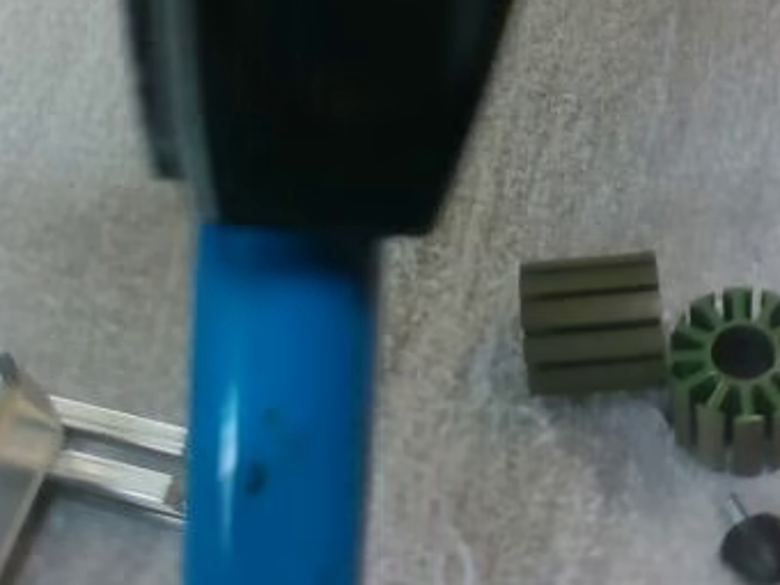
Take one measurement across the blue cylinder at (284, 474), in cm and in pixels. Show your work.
Physical span ≈ 1.6 cm
Endpoints: (189, 470), (365, 478)
Apparent span = sqrt((365 - 189)^2 + (478 - 470)^2) = 176 px
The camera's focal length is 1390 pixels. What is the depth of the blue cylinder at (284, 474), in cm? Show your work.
Distance = focal length * physical span / apparent span = 1390 * 1.6 / 176 = 12.6 cm
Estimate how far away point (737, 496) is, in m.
0.398
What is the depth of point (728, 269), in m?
0.435
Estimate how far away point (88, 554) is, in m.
0.431
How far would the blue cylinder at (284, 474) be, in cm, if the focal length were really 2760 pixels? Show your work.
Distance = focal length * physical span / apparent span = 2760 * 1.6 / 176 = 25.1 cm
